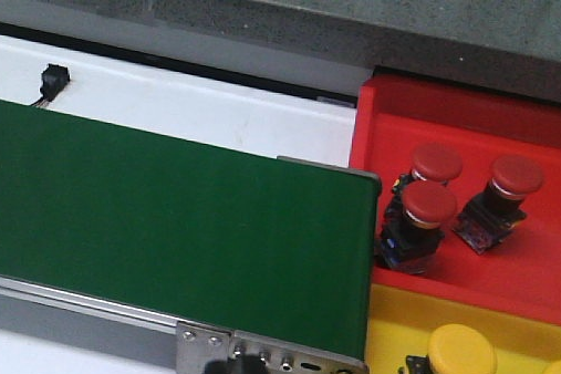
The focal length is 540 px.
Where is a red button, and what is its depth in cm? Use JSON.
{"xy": [437, 163], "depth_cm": 39.9}
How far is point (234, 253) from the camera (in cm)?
34.7
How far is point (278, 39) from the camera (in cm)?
51.1
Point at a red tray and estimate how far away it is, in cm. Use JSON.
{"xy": [531, 276], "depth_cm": 43.8}
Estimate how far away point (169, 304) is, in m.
0.321
